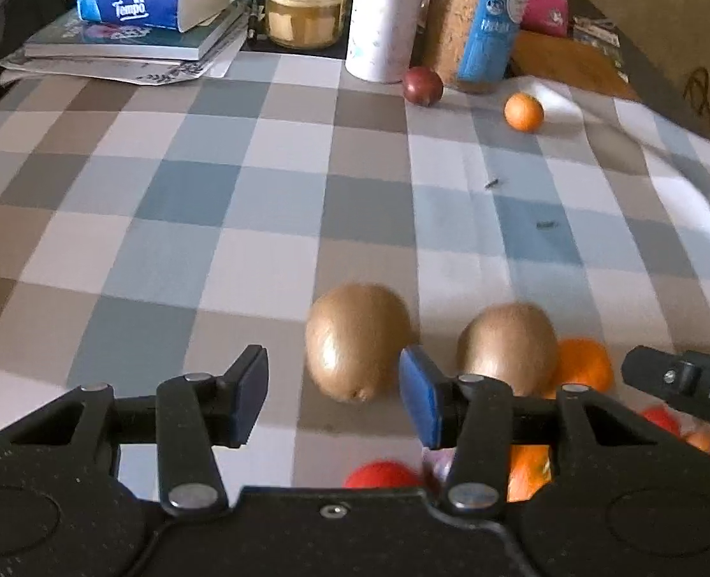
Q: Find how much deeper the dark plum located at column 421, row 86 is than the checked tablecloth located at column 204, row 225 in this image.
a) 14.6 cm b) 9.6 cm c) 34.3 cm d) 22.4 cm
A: b
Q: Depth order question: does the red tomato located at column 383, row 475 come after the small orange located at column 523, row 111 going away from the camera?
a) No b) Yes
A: a
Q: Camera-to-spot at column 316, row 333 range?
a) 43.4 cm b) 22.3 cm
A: b
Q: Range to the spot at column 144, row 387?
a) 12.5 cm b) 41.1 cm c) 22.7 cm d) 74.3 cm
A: c
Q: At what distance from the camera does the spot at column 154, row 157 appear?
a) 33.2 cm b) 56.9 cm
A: a
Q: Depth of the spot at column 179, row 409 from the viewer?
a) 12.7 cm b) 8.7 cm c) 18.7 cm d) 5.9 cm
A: b
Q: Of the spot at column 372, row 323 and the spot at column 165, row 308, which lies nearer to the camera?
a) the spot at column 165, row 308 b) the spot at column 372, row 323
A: b
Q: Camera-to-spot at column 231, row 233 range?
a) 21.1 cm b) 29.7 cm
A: b
